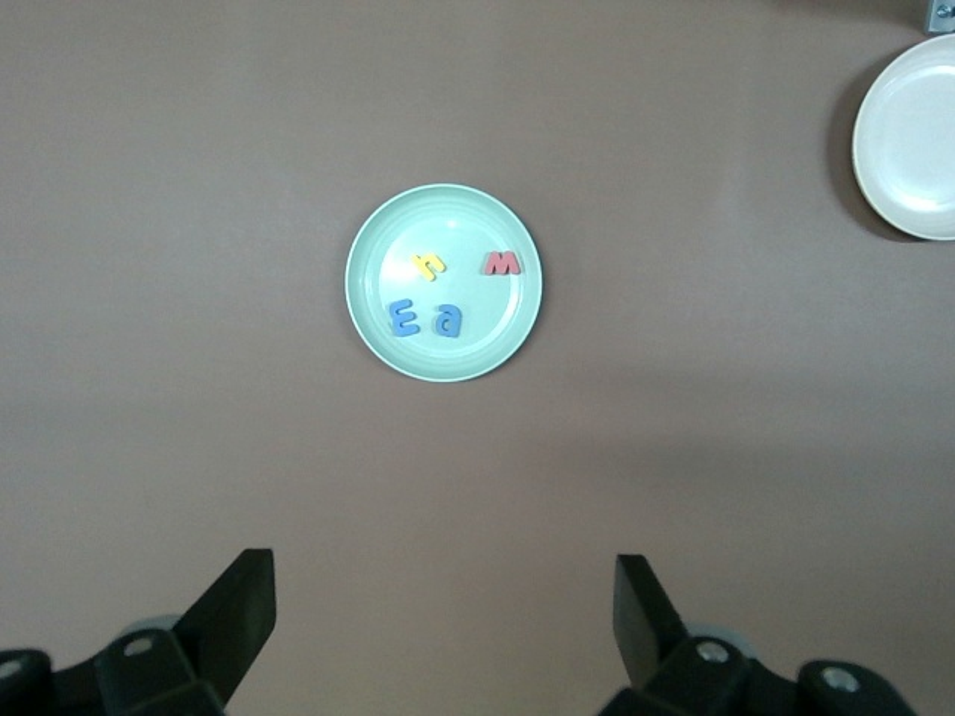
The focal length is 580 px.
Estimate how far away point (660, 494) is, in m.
0.636
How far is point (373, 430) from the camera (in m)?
0.626
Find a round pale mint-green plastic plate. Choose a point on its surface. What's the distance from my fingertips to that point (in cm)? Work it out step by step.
Where the fingertips would meet: pixel (445, 582), depth: about 16.4 cm
Round pale mint-green plastic plate: pixel (455, 224), depth: about 60.0 cm
Ahead = object depth - fingertip depth = 60.0 - 16.4 = 43.6 cm
Right of the fingertips: about -1.7 cm
Down from the fingertips: about -20.7 cm
Distance = sqrt(ahead^2 + right^2 + down^2) = sqrt(43.6^2 + (-1.7)^2 + (-20.7)^2) = 48.3 cm
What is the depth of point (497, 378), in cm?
62.2
